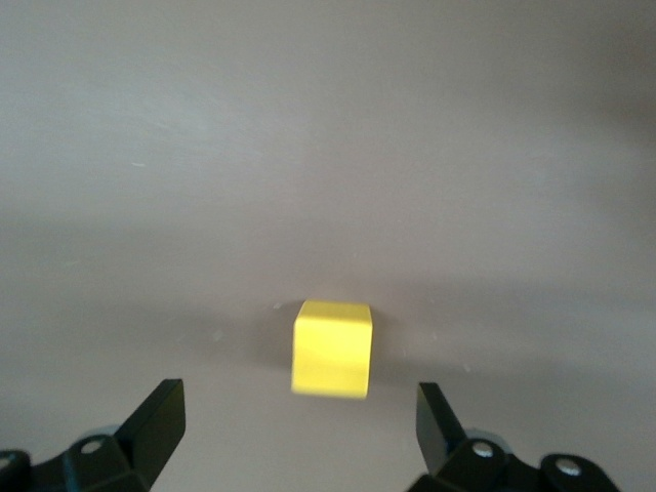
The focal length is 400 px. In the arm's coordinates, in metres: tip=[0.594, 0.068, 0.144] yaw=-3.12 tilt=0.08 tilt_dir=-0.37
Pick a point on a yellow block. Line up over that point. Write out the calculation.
Yellow block: at (333, 332)
Going straight down, the gripper lands at: (323, 330)
Error right in the image ≈ 0.007 m
Error up in the image ≈ -0.001 m
Image right, in the arm's axes = (cos(yaw), sin(yaw)) = (cos(-3.12), sin(-3.12)) = (-1.000, -0.022)
Image up, in the arm's axes = (-sin(yaw), cos(yaw)) = (0.022, -1.000)
Move = error right * image right + error up * image up = 0.007 * (-1.000, -0.022) + (-0.001) * (0.022, -1.000) = (-0.007, 0.001) m
Goal = tip + move = (0.594, 0.068) + (-0.007, 0.001) = (0.587, 0.069) m
Length of the move = sqrt((-0.007)^2 + 0.001^2) = 0.007 m
Lined up to begin with (within 0.02 m)? 0.007 < 0.02, so yes
